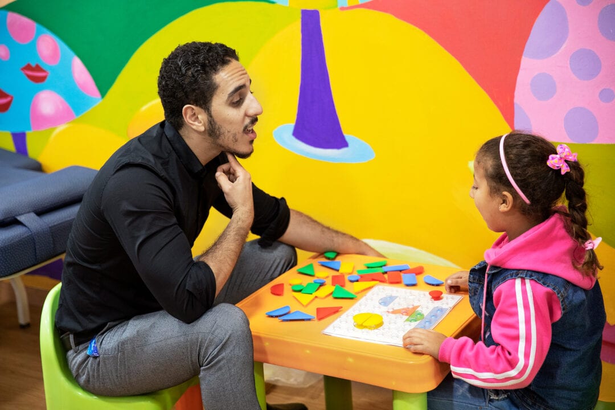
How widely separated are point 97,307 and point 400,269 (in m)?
0.81

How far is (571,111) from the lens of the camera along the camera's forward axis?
5.82ft

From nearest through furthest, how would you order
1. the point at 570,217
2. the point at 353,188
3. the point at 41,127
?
the point at 570,217 < the point at 353,188 < the point at 41,127

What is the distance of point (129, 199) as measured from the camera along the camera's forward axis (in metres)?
1.48

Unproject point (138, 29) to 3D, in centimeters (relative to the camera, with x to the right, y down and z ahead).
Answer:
(-63, -66, 246)

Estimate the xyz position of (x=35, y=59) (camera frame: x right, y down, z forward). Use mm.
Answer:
(-1142, -610, 2766)

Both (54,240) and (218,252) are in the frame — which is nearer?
(218,252)

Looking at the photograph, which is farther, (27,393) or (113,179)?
(27,393)

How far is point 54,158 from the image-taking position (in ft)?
9.31

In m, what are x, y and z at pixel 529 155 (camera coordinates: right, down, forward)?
(0.44, -0.10, 1.31)

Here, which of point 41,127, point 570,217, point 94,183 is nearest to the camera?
point 570,217

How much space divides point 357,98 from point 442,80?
0.94 ft

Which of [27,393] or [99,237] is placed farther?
[27,393]

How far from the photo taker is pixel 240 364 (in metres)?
1.46

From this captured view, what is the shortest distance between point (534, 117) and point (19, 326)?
7.31ft

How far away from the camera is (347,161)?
217 centimetres

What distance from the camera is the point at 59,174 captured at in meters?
2.51

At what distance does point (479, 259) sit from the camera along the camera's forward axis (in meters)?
2.02

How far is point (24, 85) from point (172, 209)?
1603 mm

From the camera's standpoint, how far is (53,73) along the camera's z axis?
2.74 m

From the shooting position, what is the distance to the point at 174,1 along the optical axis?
7.73ft

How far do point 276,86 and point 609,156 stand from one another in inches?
41.7

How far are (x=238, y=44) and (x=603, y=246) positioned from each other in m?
1.33
